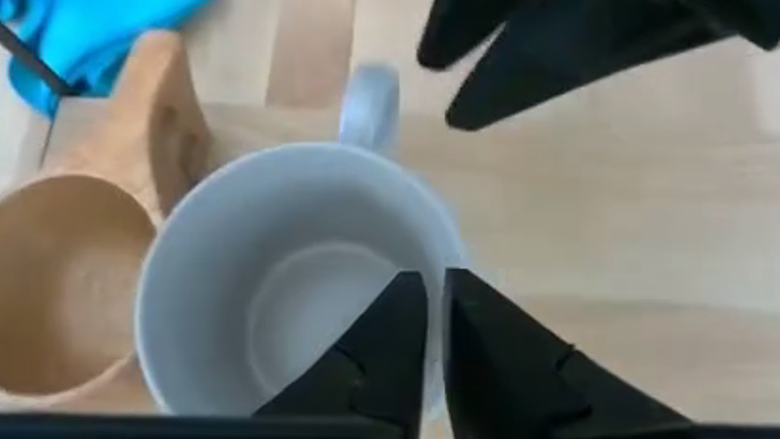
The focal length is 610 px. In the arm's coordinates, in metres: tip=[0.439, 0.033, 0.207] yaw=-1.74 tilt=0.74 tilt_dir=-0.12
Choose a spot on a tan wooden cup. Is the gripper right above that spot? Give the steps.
Tan wooden cup: at (38, 290)
Spot straight below the gripper: (415, 391)
Offset right in the image ≈ -0.155 m
Offset up in the image ≈ 0.034 m
Image right, in the arm's axes = (cos(yaw), sin(yaw)) = (cos(-1.74), sin(-1.74)) = (-0.168, -0.986)
Image up, in the arm's axes = (-sin(yaw), cos(yaw)) = (0.986, -0.168)
Move = offset right × image right + offset up × image up = -0.155 × (-0.168, -0.986) + 0.034 × (0.986, -0.168) = (0.060, 0.147) m
Goal = tip + move = (0.439, 0.033) + (0.060, 0.147) = (0.499, 0.180) m
Distance to move = √(0.060² + 0.147²) = 0.159 m
Lined up (within 0.02 m)? 0.159 ≥ 0.02, so no
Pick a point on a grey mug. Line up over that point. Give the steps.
Grey mug: at (298, 296)
Spot straight below the gripper: (415, 391)
Offset right in the image ≈ -0.053 m
Offset up in the image ≈ 0.038 m
Image right, in the arm's axes = (cos(yaw), sin(yaw)) = (cos(-1.74), sin(-1.74)) = (-0.168, -0.986)
Image up, in the arm's axes = (-sin(yaw), cos(yaw)) = (0.986, -0.168)
Move = offset right × image right + offset up × image up = -0.053 × (-0.168, -0.986) + 0.038 × (0.986, -0.168) = (0.046, 0.046) m
Goal = tip + move = (0.439, 0.033) + (0.046, 0.046) = (0.485, 0.079) m
Distance to move = √(0.046² + 0.046²) = 0.065 m
Lined up before the move (within 0.02 m)? 0.065 ≥ 0.02, so no
